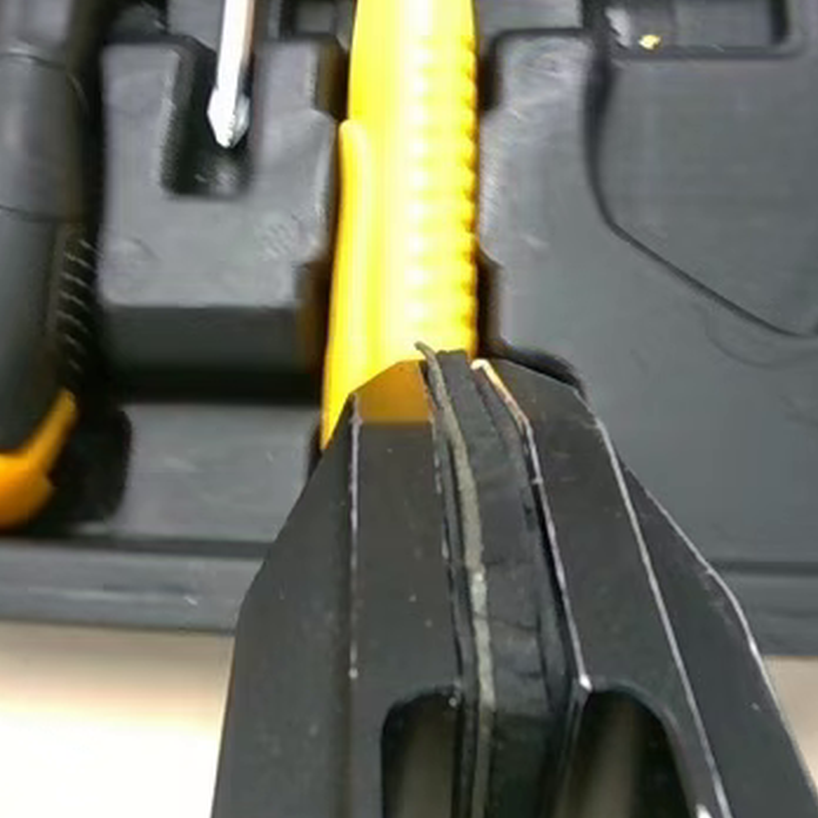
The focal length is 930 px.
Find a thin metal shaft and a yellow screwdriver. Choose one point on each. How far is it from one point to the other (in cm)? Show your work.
Thin metal shaft: pixel (229, 109), depth: about 12.1 cm
Yellow screwdriver: pixel (407, 238), depth: about 10.8 cm
Gap across the image: about 3.0 cm
Depth gap = 12.1 - 10.8 = 1.3 cm
Total distance = sqrt(gap across the image^2 + depth gap^2) = sqrt(3.0^2 + 1.3^2) = 3.3 cm
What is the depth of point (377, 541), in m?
0.064
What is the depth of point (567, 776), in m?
0.058
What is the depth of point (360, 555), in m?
0.063
